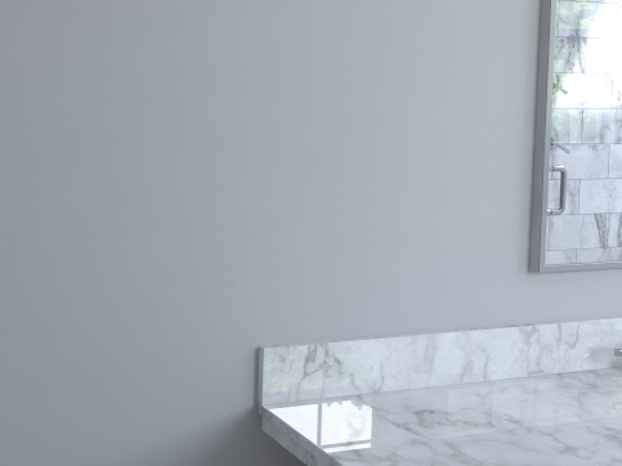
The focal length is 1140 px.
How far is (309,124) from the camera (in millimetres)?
2162

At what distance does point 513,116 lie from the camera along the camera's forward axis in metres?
2.36

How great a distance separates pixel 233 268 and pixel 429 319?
448 mm

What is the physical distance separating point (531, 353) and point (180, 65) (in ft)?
3.21

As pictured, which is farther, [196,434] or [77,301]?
[196,434]

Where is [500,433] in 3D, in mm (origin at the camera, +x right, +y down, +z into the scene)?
(336, 354, 2080)

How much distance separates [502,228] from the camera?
239 cm

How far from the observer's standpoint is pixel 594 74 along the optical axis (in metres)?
2.40

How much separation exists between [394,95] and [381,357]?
52cm

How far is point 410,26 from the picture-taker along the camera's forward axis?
2225mm

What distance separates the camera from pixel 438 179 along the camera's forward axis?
7.56 ft

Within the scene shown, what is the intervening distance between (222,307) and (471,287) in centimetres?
55

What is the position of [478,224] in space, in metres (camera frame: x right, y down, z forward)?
(0.34, -0.02, 2.36)

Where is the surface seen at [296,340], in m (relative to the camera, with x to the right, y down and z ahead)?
(-0.03, 0.21, 2.22)

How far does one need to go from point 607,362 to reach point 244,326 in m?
0.86

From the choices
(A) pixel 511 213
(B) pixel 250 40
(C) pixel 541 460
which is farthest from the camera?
(A) pixel 511 213

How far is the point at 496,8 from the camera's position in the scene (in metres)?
2.30

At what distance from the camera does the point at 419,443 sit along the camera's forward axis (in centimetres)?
201

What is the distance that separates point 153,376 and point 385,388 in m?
0.48

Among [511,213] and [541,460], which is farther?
[511,213]

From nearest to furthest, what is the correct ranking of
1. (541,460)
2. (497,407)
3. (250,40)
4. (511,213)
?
(541,460) → (250,40) → (497,407) → (511,213)

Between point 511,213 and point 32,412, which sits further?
point 511,213

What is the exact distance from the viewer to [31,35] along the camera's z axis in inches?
75.3
